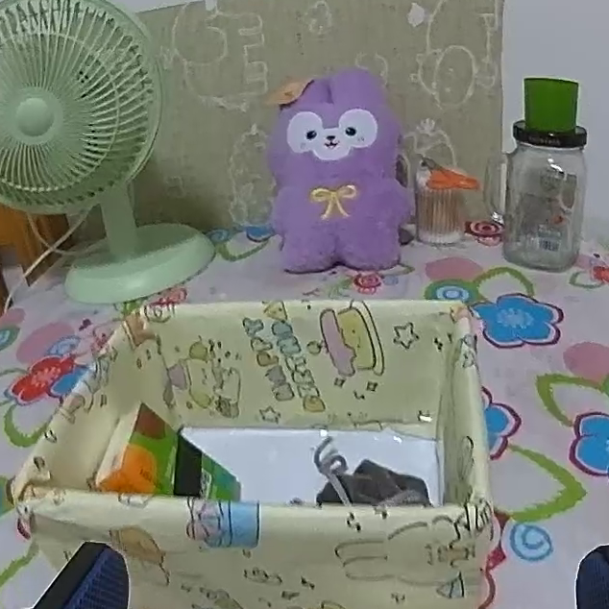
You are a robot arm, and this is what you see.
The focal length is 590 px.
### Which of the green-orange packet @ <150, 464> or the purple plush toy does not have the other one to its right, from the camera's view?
the purple plush toy

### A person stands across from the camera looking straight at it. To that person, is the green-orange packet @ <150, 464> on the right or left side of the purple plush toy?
right

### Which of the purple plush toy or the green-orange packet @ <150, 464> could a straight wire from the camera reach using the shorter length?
the green-orange packet

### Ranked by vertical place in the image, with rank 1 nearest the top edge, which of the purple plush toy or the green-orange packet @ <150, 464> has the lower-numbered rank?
the purple plush toy

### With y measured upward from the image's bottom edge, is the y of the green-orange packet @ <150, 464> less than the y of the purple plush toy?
yes

